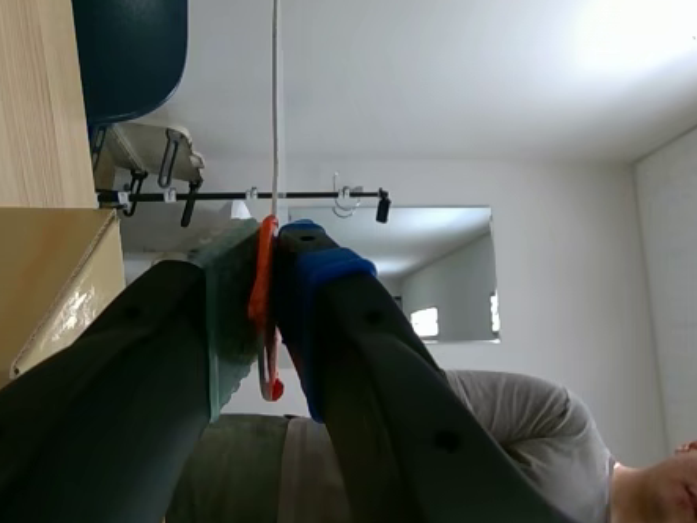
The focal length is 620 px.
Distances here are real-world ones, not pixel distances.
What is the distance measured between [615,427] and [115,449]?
280.2 cm

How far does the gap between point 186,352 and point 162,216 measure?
248.1 cm

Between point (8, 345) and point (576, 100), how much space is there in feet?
7.222

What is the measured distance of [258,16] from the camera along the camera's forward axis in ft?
5.154

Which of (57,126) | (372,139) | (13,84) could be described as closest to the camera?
(13,84)

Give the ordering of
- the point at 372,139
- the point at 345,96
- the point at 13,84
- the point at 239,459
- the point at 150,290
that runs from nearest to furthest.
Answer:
the point at 150,290 → the point at 13,84 → the point at 239,459 → the point at 345,96 → the point at 372,139

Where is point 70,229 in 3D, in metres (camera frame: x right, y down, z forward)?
(-0.100, -0.012, 0.218)

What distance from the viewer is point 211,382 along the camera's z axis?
105 millimetres

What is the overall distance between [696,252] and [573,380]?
0.691 m

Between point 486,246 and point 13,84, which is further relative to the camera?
point 486,246

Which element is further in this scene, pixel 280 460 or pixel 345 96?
pixel 345 96

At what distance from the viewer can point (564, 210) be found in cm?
268.2

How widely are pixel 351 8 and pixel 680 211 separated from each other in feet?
5.361

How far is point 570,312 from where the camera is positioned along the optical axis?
2.625 m

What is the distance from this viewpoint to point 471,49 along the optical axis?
5.785ft

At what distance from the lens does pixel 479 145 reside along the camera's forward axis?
2.505 metres

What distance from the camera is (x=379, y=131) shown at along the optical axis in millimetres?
2342

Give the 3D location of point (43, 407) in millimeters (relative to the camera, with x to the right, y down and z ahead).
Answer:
(-34, 16, 67)

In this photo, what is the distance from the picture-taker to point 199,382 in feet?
0.329

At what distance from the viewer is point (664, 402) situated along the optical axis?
2564 mm

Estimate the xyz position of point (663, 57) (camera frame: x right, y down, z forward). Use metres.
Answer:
(0.943, -0.611, 1.824)

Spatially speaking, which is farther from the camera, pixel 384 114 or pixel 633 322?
pixel 633 322

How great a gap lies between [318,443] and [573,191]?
1.975m
